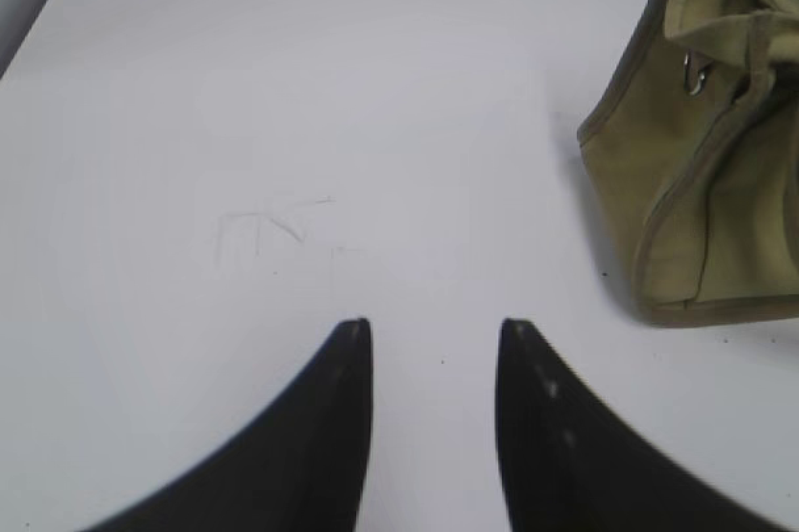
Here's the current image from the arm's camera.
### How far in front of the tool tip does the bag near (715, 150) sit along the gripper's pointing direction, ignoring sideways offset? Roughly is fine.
0.09m

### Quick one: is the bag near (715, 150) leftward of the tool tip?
no

